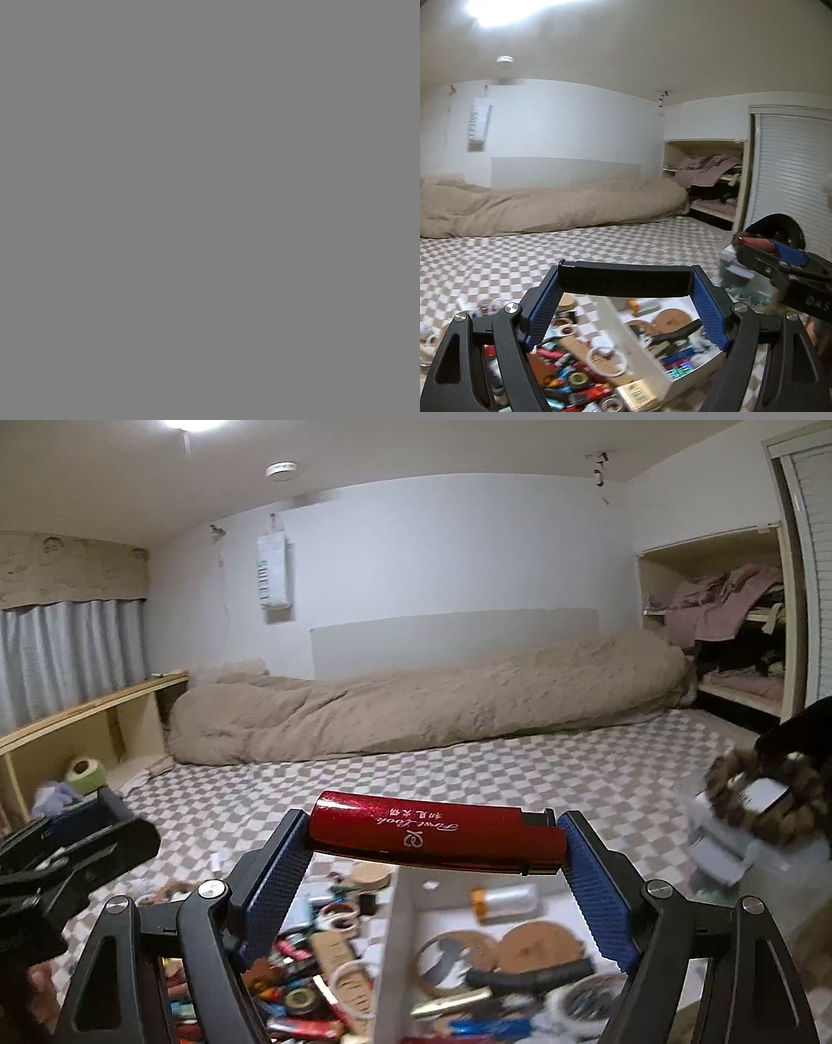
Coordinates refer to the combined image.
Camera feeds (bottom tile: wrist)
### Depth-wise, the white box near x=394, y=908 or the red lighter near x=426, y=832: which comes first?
That's the red lighter.

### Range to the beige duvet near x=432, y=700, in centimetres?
Its depth is about 111.4 cm.

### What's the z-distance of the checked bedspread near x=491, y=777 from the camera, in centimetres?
Approximately 85.5 cm.

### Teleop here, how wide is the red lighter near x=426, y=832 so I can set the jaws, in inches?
0.8 in

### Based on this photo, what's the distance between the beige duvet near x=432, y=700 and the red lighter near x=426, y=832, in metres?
My estimate is 1.016 m.

